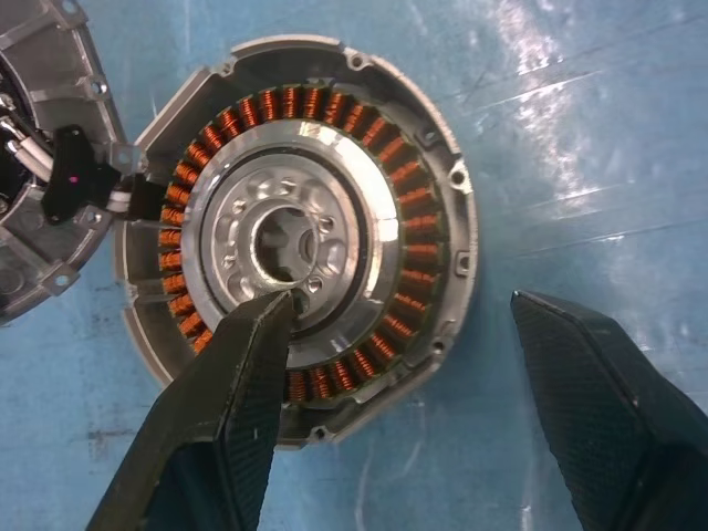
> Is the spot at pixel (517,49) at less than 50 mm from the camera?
nope
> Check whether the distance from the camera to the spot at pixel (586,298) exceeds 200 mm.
nope
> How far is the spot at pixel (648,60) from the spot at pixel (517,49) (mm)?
31 mm
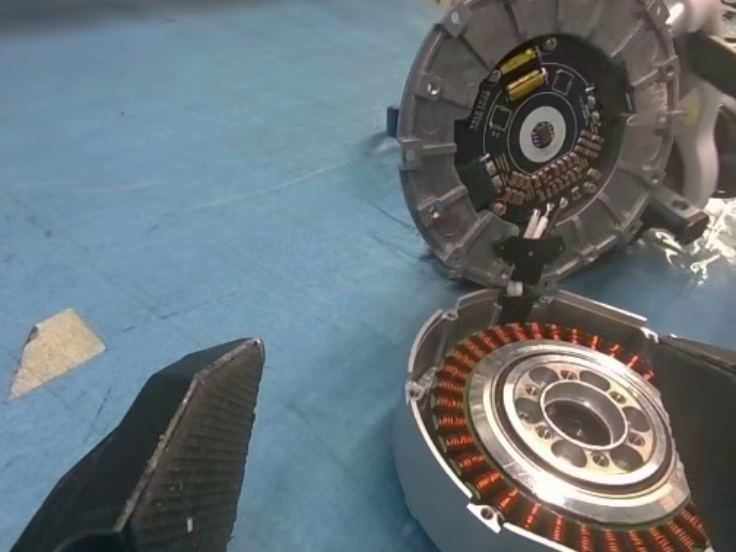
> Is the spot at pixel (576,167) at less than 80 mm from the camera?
nope
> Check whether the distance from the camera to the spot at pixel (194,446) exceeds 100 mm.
nope
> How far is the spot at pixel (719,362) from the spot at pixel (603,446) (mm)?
68 mm
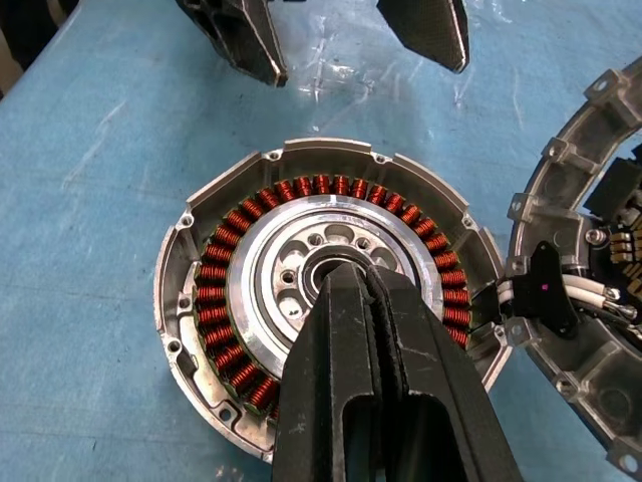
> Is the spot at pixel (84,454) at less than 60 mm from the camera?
nope
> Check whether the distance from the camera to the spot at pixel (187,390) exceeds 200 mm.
nope
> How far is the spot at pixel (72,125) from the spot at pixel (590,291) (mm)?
197 mm
